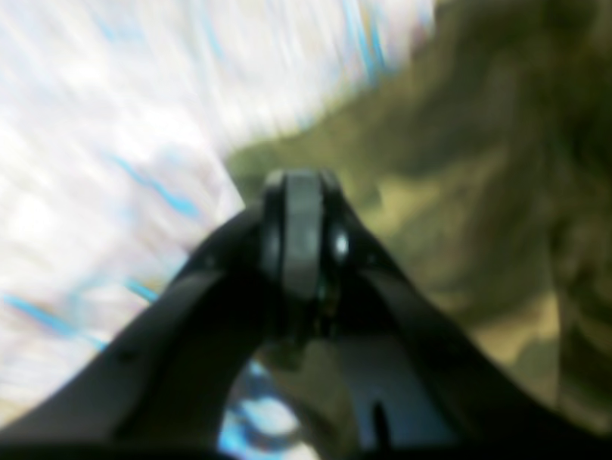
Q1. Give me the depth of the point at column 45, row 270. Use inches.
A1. about 9 inches

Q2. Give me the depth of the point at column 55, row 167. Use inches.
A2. about 10 inches

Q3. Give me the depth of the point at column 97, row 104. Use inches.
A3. about 10 inches

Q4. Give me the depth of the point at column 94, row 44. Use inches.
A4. about 10 inches

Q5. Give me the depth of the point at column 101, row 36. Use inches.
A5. about 10 inches

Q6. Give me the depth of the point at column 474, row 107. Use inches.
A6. about 10 inches

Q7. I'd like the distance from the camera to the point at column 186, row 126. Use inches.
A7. about 10 inches

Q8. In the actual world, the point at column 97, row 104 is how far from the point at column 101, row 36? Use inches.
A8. about 2 inches

